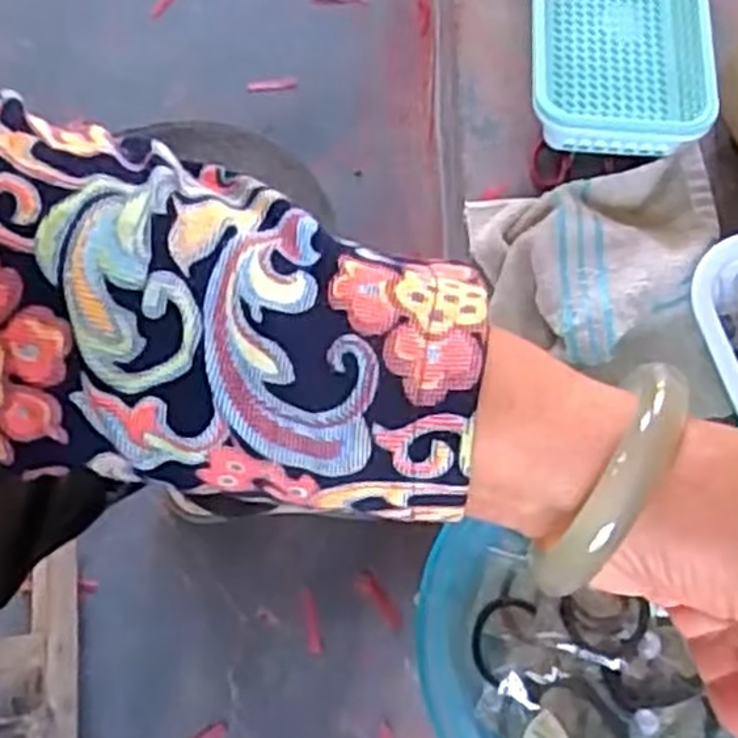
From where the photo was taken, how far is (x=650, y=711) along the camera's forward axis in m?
0.518

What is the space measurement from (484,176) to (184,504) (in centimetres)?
37.0

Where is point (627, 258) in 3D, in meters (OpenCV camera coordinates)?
(0.179, -0.077, 0.614)

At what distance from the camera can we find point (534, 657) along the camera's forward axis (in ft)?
1.804

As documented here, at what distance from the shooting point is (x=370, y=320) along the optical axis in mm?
257

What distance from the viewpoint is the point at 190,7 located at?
3.218 ft

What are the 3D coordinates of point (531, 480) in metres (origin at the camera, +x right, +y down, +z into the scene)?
(0.046, 0.030, 0.256)

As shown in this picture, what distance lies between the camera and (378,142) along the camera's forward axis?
3.017 ft

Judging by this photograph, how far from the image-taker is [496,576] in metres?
0.569

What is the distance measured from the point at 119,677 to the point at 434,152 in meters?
0.548

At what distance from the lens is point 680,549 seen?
0.243 meters

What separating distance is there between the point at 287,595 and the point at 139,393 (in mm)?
524

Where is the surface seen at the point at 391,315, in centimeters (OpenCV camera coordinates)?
(0.7, -1.6, 25.8)

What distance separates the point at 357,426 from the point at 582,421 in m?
0.063

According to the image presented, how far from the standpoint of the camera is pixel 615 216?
0.649 metres

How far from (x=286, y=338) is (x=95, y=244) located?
0.064 metres

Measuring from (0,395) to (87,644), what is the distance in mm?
529

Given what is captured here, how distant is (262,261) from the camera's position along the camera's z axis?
0.890 feet
